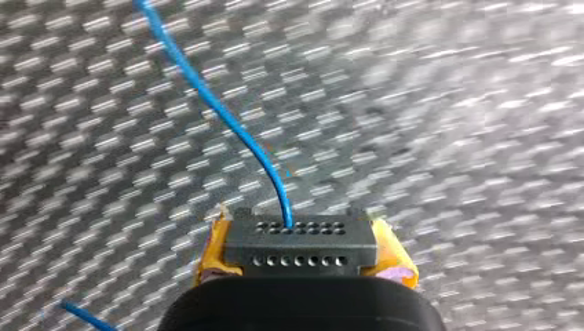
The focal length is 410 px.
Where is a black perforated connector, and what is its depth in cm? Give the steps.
Position in the image: (327, 247)
Opposite edges: (226, 242), (375, 242)
Span in the image = 375 - 226 = 149 px
Actual span ~ 4.1 cm
Distance = focal length * actual span / span in the image = 410 * 4.1 / 149 = 11.3 cm
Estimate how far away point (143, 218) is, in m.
0.246
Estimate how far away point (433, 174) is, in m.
0.221
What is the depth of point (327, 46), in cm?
20.2
